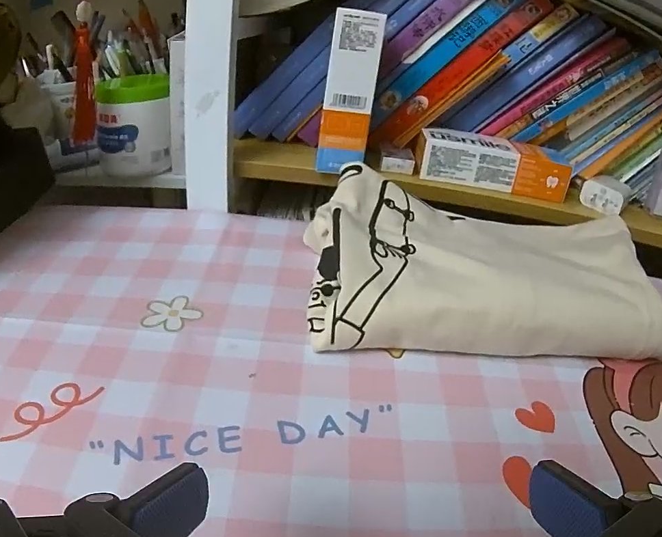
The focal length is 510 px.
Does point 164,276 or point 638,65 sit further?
point 638,65

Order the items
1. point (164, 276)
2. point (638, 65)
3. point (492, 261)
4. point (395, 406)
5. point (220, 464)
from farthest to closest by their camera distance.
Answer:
1. point (638, 65)
2. point (164, 276)
3. point (492, 261)
4. point (395, 406)
5. point (220, 464)

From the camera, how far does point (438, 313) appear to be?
28.0cm

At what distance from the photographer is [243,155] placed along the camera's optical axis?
46.4cm

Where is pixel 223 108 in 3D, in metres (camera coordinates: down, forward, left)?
(-0.133, 0.405, 0.089)

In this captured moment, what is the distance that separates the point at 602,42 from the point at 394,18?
0.670ft

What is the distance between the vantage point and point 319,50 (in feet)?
1.496

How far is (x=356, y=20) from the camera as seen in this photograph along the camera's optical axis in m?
0.373

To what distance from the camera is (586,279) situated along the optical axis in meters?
0.305

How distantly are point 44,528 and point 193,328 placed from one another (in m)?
0.229

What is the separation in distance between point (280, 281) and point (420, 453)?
0.544 ft

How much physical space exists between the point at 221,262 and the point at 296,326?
0.094 metres

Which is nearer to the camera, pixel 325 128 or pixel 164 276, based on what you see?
pixel 164 276

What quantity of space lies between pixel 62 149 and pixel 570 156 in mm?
548

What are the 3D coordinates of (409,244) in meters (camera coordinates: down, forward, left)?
(-0.015, 0.323, -0.050)

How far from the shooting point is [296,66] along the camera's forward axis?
466mm

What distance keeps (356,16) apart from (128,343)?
29.2 cm

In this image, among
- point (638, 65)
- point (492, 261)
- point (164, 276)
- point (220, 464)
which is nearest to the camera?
point (220, 464)

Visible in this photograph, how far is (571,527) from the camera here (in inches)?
3.86

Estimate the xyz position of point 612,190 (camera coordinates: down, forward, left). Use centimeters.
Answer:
(-8.4, 44.1, -26.9)

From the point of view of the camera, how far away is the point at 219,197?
0.444 metres

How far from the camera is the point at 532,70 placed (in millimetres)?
446

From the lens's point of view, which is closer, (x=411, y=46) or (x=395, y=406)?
(x=395, y=406)
